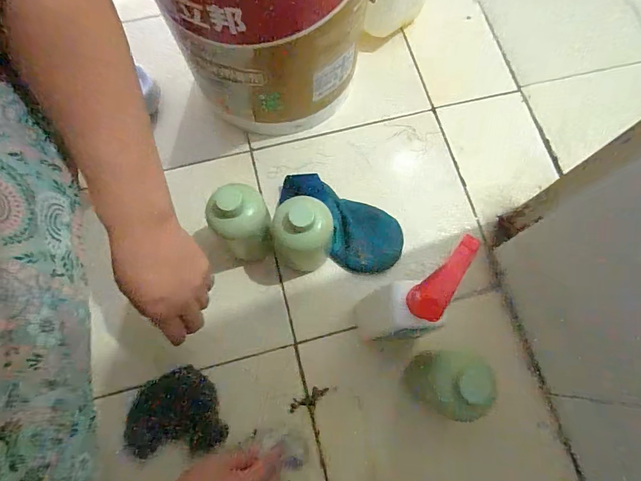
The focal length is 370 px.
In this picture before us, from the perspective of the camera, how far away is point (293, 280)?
0.527m

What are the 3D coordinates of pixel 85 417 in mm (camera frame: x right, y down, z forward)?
(-166, 126, 265)

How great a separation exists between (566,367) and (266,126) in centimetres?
53.2

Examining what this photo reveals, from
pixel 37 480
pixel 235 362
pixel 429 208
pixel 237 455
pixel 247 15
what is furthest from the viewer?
pixel 429 208

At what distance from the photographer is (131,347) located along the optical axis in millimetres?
475

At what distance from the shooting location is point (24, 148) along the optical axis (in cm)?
27.4

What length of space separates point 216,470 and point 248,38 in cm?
47.3

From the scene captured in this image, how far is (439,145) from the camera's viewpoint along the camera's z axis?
23.00 inches

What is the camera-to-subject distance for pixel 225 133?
1.936 feet

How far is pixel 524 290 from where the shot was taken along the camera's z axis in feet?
1.644

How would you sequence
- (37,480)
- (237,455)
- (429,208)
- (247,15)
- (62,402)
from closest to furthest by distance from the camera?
1. (37,480)
2. (62,402)
3. (247,15)
4. (237,455)
5. (429,208)

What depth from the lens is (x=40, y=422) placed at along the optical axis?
0.224 metres

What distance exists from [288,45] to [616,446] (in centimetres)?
58.8

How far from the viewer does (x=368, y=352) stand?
0.498 meters

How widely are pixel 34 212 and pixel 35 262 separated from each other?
0.038 m

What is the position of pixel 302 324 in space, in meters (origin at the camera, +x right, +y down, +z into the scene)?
(-0.024, 0.116, 0.516)

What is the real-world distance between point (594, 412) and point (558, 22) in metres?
1.005

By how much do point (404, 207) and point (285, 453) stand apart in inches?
14.54

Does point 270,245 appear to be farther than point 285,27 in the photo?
Yes

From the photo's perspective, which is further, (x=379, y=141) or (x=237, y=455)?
(x=379, y=141)

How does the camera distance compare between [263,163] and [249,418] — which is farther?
[263,163]

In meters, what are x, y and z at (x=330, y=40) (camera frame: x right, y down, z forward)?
(0.012, -0.232, 0.435)

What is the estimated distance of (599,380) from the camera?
1.479 feet
